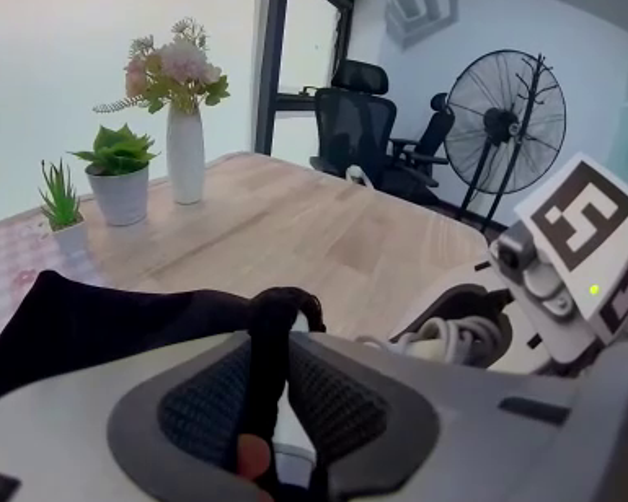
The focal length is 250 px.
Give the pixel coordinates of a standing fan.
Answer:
[499,145]

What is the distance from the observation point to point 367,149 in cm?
140.3

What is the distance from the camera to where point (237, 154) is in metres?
0.770

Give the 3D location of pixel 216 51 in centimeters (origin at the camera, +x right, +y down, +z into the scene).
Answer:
(-41.2, -89.3, 82.1)

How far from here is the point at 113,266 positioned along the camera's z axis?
0.894ft

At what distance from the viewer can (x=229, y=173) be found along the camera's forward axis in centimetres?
61.2

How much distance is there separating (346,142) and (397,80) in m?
1.708

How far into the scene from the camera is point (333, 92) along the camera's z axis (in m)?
1.204

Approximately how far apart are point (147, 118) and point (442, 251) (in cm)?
105.8

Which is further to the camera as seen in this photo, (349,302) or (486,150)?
(486,150)

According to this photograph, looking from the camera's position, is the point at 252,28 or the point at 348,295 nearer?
the point at 348,295

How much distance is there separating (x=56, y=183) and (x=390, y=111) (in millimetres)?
1598

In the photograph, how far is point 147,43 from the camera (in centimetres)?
25.3

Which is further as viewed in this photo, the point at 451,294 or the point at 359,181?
the point at 359,181

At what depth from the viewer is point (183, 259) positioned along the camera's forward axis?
0.319 metres

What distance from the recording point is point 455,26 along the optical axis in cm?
180.7

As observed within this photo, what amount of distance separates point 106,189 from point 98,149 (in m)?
0.076

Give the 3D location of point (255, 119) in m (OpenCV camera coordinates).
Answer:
(-0.311, -0.728, 1.211)
